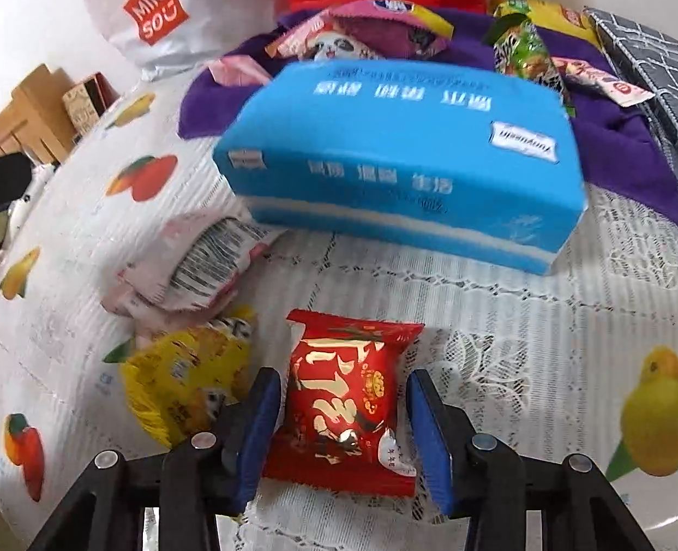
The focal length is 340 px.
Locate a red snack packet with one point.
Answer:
(342,412)

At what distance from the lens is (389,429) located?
9.4cm

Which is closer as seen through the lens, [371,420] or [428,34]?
[371,420]

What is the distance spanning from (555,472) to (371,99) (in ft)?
0.476

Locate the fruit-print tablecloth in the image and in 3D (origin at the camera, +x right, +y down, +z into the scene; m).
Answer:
[526,357], at (0.078, 0.033, 0.121)

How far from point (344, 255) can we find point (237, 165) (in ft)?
0.217

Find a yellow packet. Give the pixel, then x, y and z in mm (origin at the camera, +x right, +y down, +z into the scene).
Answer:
[181,378], at (-55, 35, 105)

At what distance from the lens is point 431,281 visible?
0.147m

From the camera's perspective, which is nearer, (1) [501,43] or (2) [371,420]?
(2) [371,420]

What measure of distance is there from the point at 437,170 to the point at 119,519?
0.438 feet

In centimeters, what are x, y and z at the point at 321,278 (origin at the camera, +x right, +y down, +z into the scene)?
(-0.8, 0.1, 15.7)

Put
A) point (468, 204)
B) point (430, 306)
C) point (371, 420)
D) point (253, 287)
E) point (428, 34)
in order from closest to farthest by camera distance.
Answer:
point (371, 420), point (468, 204), point (430, 306), point (253, 287), point (428, 34)

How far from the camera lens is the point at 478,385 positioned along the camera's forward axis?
12.0cm

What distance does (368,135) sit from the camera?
0.119m

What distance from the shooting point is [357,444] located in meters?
0.091

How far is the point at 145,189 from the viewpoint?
22.9 cm

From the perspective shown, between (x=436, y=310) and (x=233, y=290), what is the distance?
0.090 metres

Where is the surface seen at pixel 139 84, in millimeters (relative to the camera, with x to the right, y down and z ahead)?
(-308, -301, 392)

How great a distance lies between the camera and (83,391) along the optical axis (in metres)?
0.144

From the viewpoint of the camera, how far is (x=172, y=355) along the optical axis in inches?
4.17
